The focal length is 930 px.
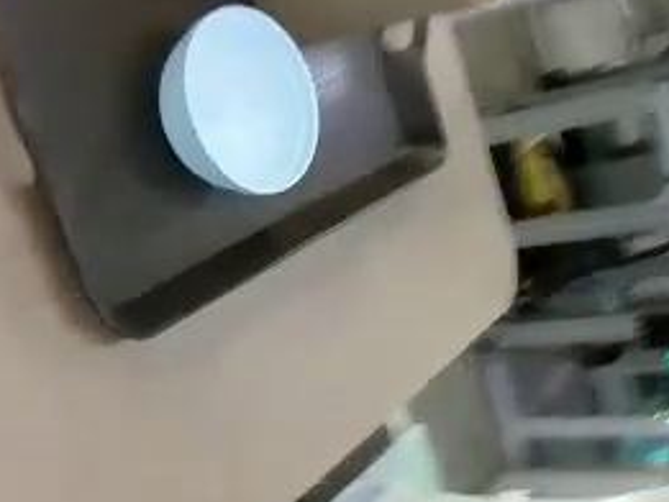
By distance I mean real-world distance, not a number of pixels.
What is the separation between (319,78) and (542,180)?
1.860 m

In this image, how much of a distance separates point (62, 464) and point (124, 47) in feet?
0.815

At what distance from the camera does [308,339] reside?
0.646m

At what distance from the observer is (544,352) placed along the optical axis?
2.806 meters

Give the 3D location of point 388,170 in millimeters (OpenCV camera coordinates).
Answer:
(42, -64, 728)

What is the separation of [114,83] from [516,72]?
8.209 feet

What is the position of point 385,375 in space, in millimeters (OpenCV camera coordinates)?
(40, 95, 711)

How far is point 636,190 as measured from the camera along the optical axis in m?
2.662

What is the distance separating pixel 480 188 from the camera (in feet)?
2.842

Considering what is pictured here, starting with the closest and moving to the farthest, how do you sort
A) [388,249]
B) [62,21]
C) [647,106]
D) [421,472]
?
[62,21]
[388,249]
[421,472]
[647,106]

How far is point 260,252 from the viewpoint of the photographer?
1.955 ft

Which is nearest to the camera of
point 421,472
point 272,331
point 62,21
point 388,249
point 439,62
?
point 62,21

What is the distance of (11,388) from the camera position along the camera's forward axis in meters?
0.459

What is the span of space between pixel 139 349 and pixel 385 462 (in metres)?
0.450

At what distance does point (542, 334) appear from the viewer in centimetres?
234.8

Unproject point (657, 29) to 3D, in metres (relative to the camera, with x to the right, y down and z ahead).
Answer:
(1.521, -1.069, 4.163)

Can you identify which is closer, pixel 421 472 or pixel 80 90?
pixel 80 90

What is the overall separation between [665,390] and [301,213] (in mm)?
2680

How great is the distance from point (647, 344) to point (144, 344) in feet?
6.266

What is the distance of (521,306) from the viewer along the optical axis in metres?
2.440

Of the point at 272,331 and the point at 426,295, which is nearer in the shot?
the point at 272,331

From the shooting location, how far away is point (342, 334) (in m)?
0.677
